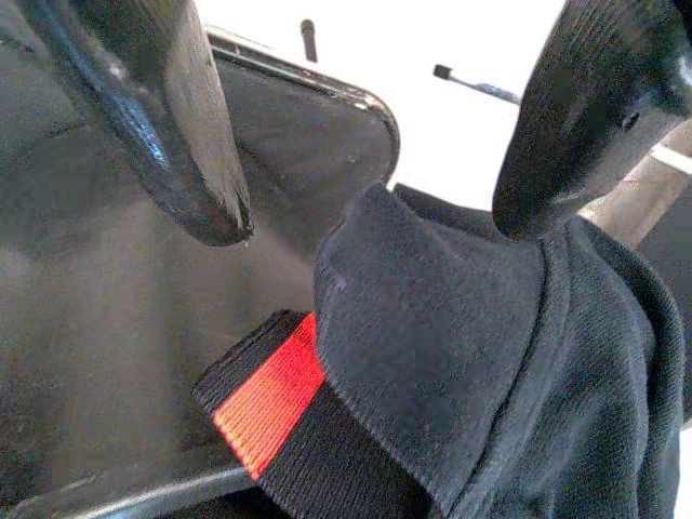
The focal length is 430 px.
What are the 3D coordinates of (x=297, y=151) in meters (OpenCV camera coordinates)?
(-0.038, -0.092, 0.354)

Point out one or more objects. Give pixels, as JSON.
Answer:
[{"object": "red band", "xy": [270, 395]}]

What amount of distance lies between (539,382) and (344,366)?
4.6 centimetres

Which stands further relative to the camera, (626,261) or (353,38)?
(353,38)

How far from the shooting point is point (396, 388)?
8.0 cm

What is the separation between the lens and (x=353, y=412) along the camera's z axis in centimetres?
7.9

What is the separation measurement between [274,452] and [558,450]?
6.4 centimetres

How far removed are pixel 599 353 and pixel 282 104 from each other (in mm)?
288

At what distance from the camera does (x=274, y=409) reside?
8.5cm

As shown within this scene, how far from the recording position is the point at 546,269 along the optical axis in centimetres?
11.8

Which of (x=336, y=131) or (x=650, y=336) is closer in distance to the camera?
(x=650, y=336)

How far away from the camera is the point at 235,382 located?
88mm

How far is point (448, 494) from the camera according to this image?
0.233 feet

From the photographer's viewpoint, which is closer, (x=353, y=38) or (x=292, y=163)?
(x=292, y=163)

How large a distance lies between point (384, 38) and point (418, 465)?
75.9cm

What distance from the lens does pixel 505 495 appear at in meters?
0.088

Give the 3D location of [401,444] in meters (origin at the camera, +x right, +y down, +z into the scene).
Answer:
(0.010, 0.031, 0.075)

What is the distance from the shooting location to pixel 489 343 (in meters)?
0.092
